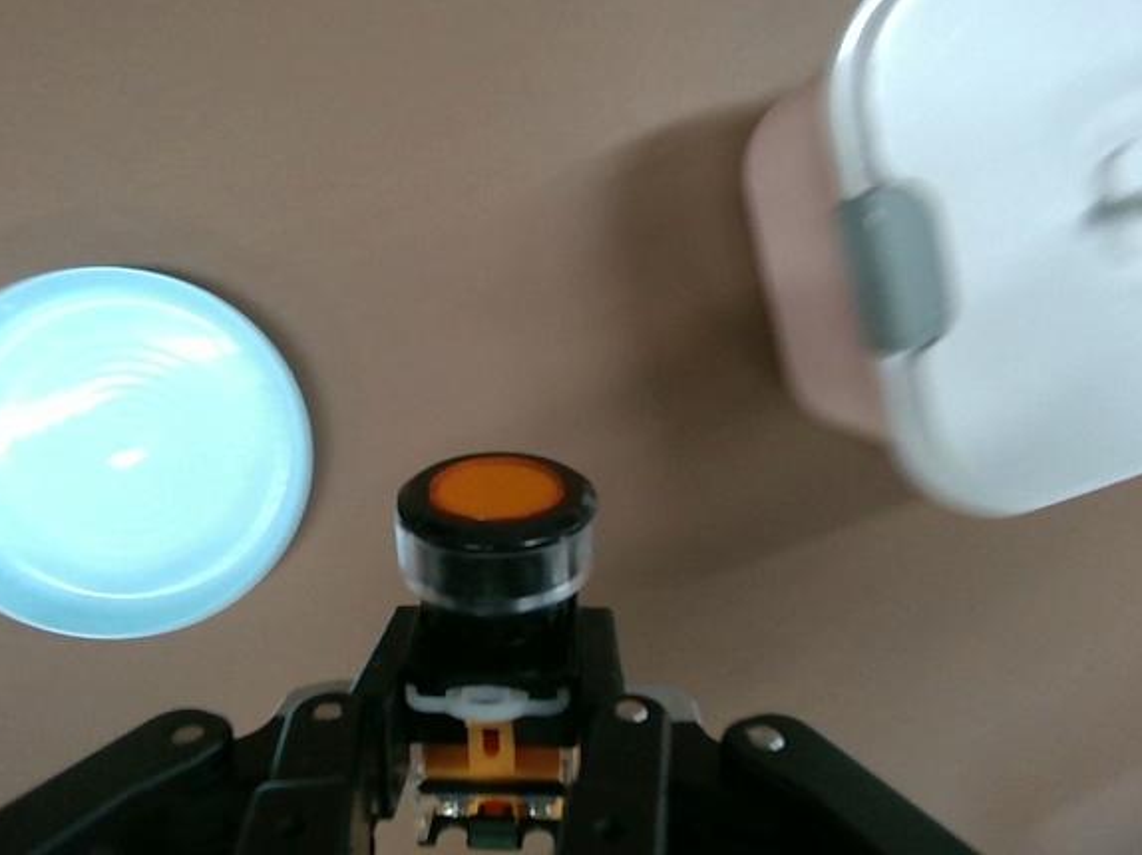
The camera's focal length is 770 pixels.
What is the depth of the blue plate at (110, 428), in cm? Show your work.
True span ≈ 18.4 cm
Edges: (108, 269), (108, 637)
Span in the image = 637 − 269 = 368 px
Distance from the camera = focal length × true span ÷ span in the image = 770 × 18.4 ÷ 368 = 38.5 cm
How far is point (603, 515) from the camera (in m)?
0.448
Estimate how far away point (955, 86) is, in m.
0.301
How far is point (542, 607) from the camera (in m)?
0.128
